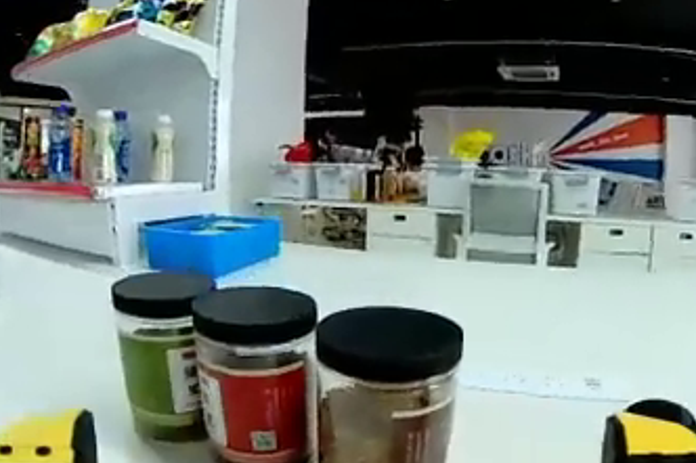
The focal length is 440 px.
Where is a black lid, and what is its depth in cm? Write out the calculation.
Position in the image: (378, 344)
Endpoints: (317, 344), (462, 344)
Size in pixels = 462 - 317 = 145 px
Physical size ≈ 7.8 cm
Distance = focal length · physical size / size in pixels = 440 · 7.8 / 145 = 23.7 cm
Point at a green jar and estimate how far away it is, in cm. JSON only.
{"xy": [154, 321], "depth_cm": 27.8}
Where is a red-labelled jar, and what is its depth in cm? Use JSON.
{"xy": [252, 332], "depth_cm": 24.8}
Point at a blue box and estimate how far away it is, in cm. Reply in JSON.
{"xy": [206, 244], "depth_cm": 80.0}
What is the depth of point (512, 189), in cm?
218.2
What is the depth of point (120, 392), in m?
0.356
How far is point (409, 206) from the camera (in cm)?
241.6
